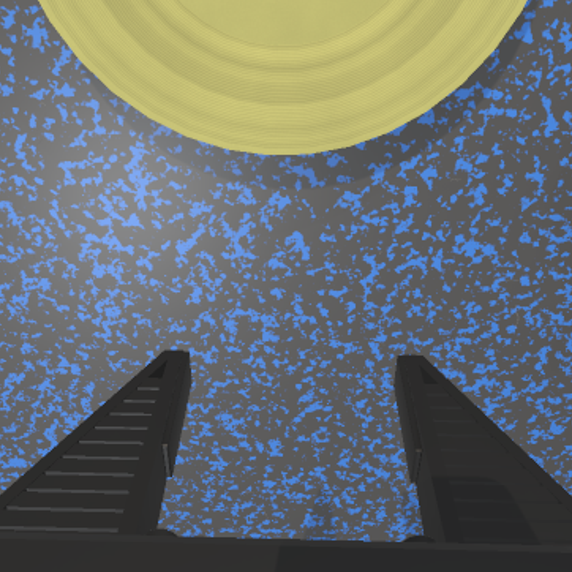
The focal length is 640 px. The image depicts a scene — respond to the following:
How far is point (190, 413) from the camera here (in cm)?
40.4

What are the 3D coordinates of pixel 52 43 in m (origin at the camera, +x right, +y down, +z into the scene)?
(-0.105, -0.109, 0.276)

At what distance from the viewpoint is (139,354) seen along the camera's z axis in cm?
37.8

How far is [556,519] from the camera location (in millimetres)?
103

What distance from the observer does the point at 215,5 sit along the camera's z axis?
264 mm

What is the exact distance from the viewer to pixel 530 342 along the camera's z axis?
0.376 m

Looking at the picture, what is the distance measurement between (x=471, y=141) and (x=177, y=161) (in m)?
0.144

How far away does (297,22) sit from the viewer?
0.269 m

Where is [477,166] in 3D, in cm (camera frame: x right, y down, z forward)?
(9.6, -6.0, 31.3)

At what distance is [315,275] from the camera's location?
34.8cm

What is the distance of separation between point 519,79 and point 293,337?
0.600ft

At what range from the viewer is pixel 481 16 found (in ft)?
0.841

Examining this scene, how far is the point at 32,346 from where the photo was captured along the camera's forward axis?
373mm

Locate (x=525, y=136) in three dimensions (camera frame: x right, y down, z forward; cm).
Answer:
(11.6, -7.3, 30.4)
